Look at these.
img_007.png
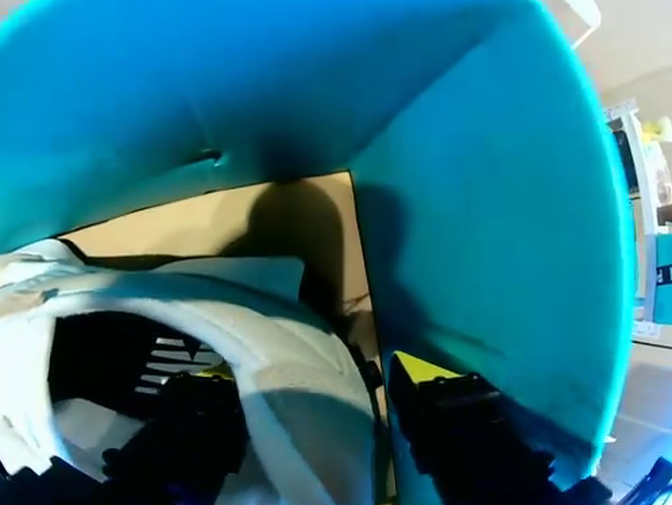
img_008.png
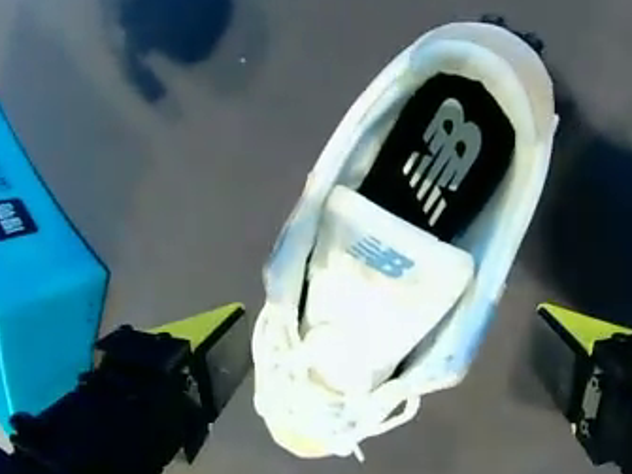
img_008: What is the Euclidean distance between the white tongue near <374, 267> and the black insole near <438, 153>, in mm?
68 mm.
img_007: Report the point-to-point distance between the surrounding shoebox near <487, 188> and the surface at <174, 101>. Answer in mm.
79 mm.
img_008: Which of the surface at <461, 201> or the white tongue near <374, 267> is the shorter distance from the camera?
The white tongue near <374, 267>.
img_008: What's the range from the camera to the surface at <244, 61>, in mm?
256 mm.
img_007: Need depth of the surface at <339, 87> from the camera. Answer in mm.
67 mm.
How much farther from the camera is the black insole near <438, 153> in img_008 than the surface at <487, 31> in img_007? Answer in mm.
142 mm.
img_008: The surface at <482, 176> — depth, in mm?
176 mm.
